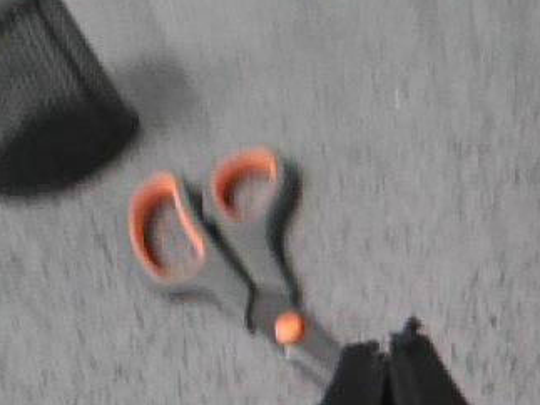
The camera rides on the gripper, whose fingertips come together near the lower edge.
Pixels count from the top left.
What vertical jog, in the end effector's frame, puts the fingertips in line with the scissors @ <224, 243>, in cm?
down by 7.2
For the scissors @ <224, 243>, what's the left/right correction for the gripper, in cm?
left by 6.6
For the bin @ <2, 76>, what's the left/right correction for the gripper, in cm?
left by 17.4
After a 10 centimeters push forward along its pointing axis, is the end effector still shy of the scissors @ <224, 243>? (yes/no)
Yes
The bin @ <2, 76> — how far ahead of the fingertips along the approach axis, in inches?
10.8
